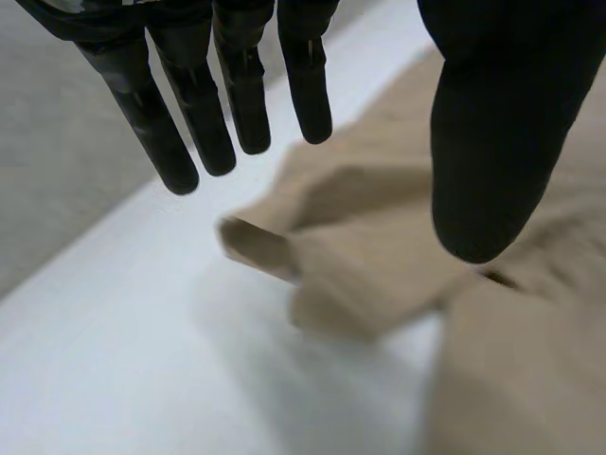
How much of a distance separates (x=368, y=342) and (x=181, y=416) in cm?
14.5

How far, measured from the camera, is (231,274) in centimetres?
35.8

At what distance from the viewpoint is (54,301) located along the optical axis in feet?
1.659

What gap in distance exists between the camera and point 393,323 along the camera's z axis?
23.9 cm

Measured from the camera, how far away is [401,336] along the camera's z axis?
0.761 feet

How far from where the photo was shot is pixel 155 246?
1.568 feet

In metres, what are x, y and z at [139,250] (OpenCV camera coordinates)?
(-0.218, 0.027, 0.492)

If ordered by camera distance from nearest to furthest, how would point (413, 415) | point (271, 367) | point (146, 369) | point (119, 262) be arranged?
point (413, 415) < point (271, 367) < point (146, 369) < point (119, 262)

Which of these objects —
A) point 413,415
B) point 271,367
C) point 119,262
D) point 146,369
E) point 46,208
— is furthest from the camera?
point 46,208

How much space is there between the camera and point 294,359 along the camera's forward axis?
0.838 feet

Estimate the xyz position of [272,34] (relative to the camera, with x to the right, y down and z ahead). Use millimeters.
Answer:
(-65, -404, 762)

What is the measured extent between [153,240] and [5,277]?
13.11 inches

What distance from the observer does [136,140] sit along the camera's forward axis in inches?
26.63

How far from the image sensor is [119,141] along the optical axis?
66.1cm

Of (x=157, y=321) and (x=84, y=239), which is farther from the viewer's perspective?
(x=84, y=239)

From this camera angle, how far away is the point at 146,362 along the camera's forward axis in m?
0.322

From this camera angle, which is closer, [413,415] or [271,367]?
[413,415]

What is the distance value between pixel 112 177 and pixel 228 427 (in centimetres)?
57.0

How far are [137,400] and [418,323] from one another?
0.228 meters

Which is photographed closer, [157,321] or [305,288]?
[305,288]

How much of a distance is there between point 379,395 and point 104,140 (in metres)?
0.638

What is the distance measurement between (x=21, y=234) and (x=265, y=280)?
1.724 feet

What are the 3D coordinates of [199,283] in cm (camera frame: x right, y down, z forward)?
(-10.4, 5.3, 37.1)
